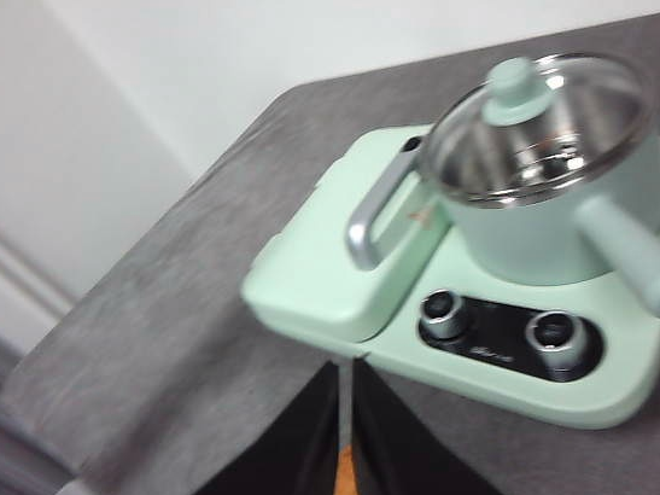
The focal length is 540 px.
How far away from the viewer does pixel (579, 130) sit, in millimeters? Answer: 344 mm.
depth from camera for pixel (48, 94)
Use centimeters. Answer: The depth is 137.3 cm.
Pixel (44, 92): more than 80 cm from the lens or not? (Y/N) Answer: Y
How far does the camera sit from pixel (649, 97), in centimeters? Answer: That's 33.1 cm.
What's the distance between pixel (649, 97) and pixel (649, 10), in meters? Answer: Close to 0.436 m.
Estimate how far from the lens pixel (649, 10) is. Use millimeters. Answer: Around 664 mm.
